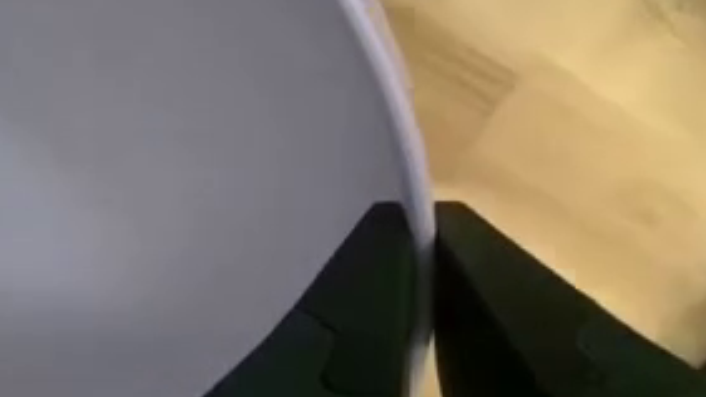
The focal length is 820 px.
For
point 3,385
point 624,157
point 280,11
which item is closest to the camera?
point 280,11

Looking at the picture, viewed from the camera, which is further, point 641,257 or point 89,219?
point 641,257

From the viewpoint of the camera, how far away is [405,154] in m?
0.100

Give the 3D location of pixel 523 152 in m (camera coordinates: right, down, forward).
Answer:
(0.045, -0.013, 0.215)

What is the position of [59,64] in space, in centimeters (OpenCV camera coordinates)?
(-4.9, -2.3, 13.6)

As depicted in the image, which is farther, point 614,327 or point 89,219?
point 89,219

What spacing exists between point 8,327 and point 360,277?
0.097m

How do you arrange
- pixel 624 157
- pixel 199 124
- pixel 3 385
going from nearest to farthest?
pixel 199 124 < pixel 3 385 < pixel 624 157

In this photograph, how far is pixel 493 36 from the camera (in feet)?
0.653

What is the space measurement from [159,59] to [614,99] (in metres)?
0.124

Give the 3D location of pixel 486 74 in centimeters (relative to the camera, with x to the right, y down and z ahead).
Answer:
(3.4, -3.2, 20.4)

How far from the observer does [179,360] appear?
15.0cm

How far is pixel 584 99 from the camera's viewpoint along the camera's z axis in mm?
207

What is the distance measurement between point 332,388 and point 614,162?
6.70 inches

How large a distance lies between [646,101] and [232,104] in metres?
0.123

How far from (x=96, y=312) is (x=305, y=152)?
0.057 m

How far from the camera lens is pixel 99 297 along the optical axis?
15.2 cm

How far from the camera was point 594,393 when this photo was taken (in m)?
0.062

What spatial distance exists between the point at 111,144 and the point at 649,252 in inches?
6.08

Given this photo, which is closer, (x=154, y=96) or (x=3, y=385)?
(x=154, y=96)

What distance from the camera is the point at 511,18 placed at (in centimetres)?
19.6

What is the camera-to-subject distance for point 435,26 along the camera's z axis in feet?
0.649

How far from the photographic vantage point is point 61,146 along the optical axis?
0.145 metres
